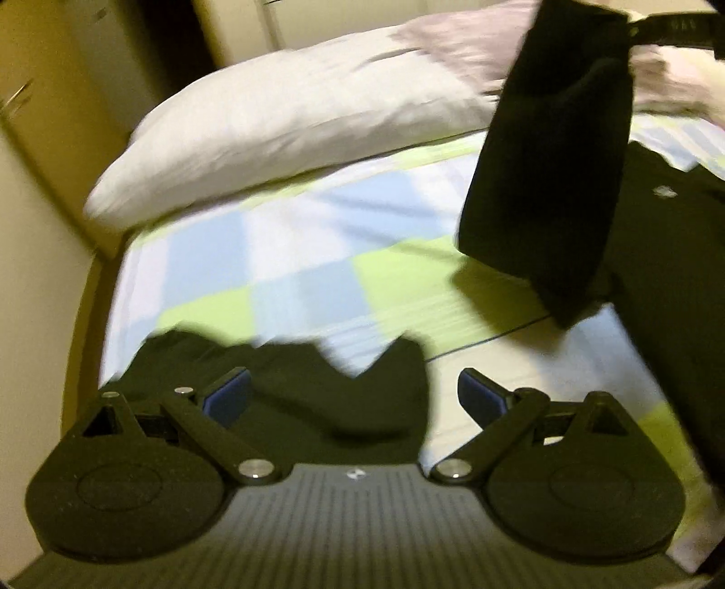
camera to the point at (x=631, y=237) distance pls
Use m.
about 0.382 meters
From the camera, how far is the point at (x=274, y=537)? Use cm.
about 4.4 centimeters
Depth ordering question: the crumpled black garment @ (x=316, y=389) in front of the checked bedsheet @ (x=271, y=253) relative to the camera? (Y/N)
Y
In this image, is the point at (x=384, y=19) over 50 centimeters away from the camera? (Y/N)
Y
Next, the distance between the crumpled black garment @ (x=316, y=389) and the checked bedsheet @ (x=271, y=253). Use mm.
about 216 millimeters
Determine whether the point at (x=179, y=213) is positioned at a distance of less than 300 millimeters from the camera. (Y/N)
N
